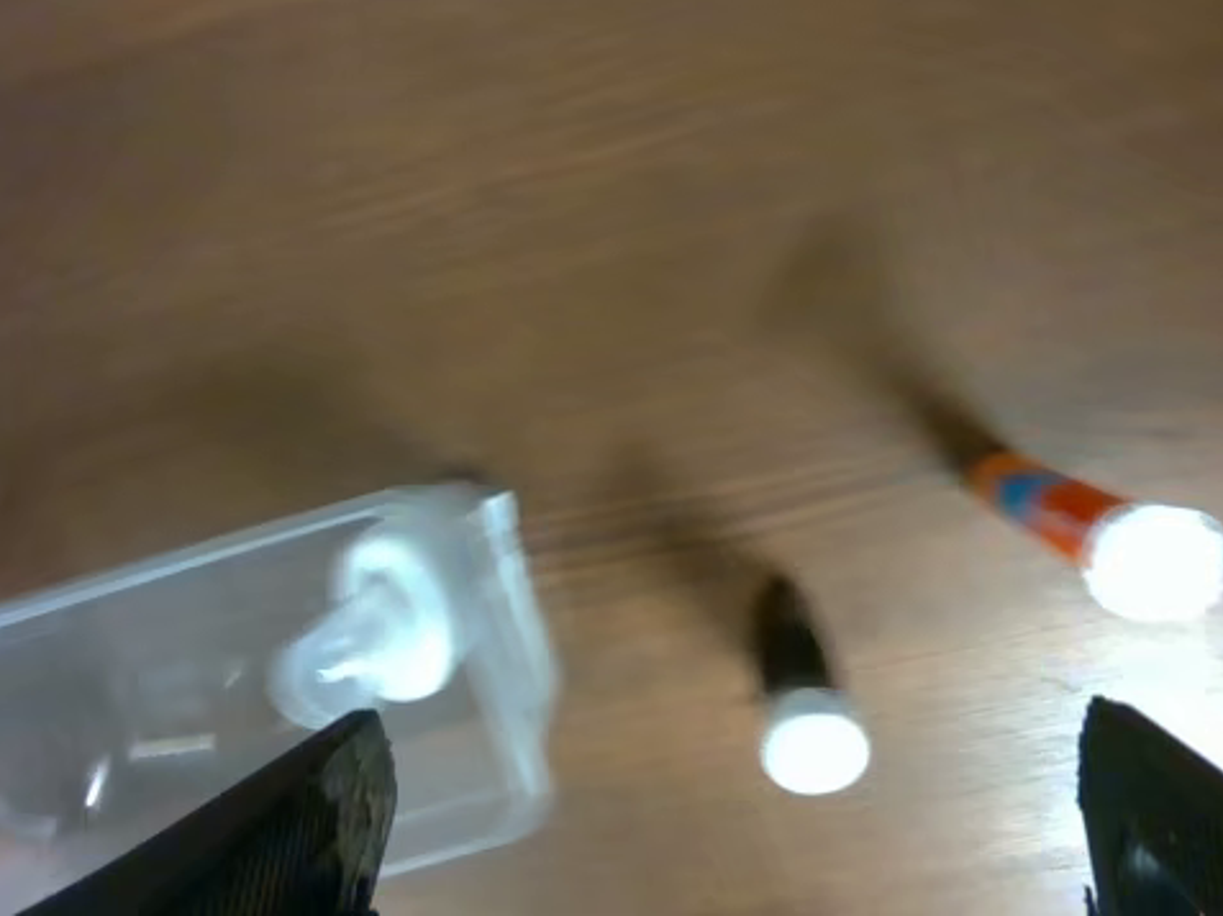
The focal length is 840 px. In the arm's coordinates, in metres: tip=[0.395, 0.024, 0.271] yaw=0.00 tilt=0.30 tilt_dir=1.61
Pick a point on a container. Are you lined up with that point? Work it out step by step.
Container: pixel (111, 694)
Going straight down, the gripper lands at: (716, 451)
Gap right in the picture ≈ -0.290 m
Gap up in the picture ≈ -0.119 m
Picture right, in the arm's axes = (cos(yaw), sin(yaw)) = (cos(0.00), sin(0.00)) = (1.000, 0.000)
Picture up, in the arm's axes = (-sin(yaw), cos(yaw)) = (0.000, 1.000)
Move = gap right × picture right + gap up × picture up = -0.290 × (1.000, 0.000) + (-0.119) × (0.000, 1.000) = (-0.290, -0.119) m
Goal = tip + move = (0.395, 0.024) + (-0.290, -0.119) = (0.105, -0.095) m
Length of the move = √((-0.290)² + (-0.119)²) = 0.313 m
Lined up (within 0.02 m)? 0.313 ≥ 0.02, so no
